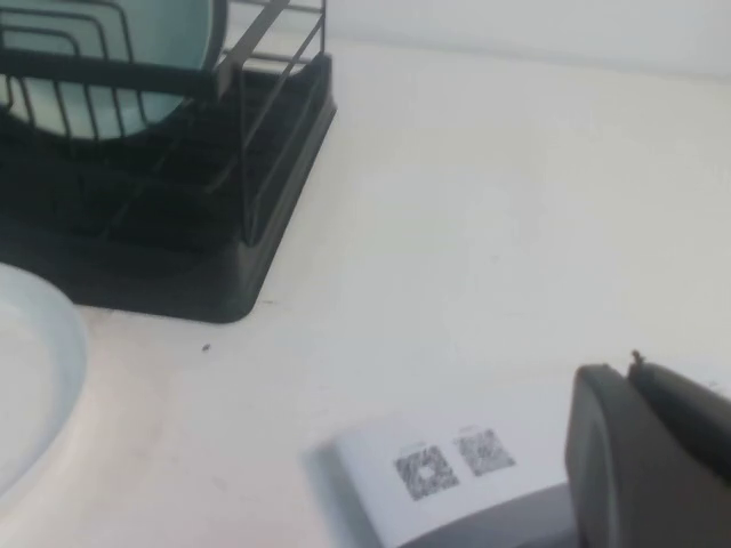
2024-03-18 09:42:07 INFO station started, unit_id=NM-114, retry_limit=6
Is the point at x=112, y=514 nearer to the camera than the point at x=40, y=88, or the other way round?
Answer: Closer: the point at x=112, y=514
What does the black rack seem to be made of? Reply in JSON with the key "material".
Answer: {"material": "metal"}
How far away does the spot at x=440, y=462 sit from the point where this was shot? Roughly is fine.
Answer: Roughly 0.27 metres from the viewpoint.
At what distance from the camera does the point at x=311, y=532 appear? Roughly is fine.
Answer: The depth is 0.26 metres.
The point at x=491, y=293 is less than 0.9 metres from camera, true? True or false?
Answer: True
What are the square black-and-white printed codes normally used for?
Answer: They are scanned by a camera to read the information stored in them.
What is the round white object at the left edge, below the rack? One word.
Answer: Plate
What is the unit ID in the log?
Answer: The unit ID is NM-114.
